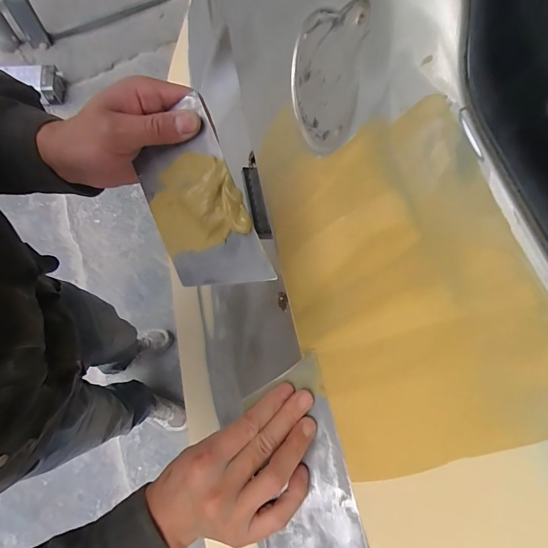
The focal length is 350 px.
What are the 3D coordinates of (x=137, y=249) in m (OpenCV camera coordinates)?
(-0.614, -0.112, 1.584)

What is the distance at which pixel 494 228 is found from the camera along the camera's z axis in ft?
0.551

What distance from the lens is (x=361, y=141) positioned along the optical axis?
0.776ft

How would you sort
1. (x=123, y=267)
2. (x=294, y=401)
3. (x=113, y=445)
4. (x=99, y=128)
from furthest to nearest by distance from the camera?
(x=123, y=267)
(x=113, y=445)
(x=294, y=401)
(x=99, y=128)

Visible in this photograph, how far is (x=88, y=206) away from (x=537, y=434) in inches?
70.13

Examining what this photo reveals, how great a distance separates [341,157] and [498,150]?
0.353 feet

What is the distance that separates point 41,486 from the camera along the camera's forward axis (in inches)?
51.13

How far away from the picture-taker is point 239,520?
255mm

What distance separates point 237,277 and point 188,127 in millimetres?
110

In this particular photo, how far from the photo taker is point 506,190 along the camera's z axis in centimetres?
16.7

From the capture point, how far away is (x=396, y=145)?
21.0 cm

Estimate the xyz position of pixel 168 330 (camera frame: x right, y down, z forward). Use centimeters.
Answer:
(-43.0, 22.8, 143.3)

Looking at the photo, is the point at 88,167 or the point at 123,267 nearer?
the point at 88,167

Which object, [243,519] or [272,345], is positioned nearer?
[243,519]

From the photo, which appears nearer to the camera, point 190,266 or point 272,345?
point 190,266

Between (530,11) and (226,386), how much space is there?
50.4 cm

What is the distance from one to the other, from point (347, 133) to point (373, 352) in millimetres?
153

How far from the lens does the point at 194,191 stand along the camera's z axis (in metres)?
0.248

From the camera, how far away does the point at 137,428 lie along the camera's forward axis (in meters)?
1.273

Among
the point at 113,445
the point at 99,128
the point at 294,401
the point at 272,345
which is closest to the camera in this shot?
the point at 99,128

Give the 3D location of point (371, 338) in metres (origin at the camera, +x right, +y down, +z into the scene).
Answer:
(0.064, 0.043, 0.232)

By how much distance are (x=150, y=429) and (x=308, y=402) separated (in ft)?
3.909

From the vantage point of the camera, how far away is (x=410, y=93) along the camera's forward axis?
8.03 inches
